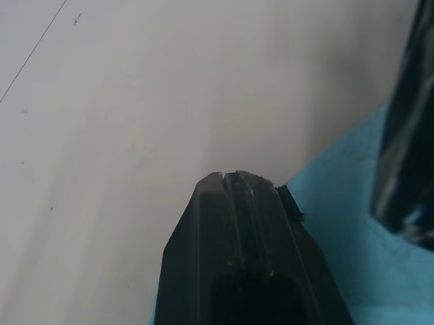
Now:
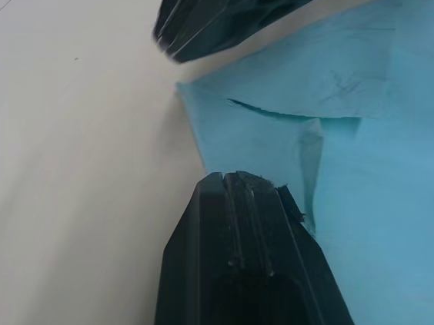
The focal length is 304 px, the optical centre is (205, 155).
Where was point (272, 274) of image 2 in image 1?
on the gripper
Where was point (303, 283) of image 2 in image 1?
on the gripper
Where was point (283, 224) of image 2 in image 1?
on the gripper
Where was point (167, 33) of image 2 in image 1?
moved
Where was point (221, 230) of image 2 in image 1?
on the gripper
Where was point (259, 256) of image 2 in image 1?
on the gripper
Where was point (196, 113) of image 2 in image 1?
hidden
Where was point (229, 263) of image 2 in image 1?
on the gripper
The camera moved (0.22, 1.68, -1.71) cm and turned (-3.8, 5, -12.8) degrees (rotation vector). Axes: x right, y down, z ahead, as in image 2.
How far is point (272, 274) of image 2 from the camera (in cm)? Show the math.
Same point in image 1: it moves with the camera, so can't triangulate
Depth by eye ≈ 5.6 cm
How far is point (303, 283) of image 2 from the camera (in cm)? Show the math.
Same point in image 1: it moves with the camera, so can't triangulate
Depth by eye ≈ 5.6 cm
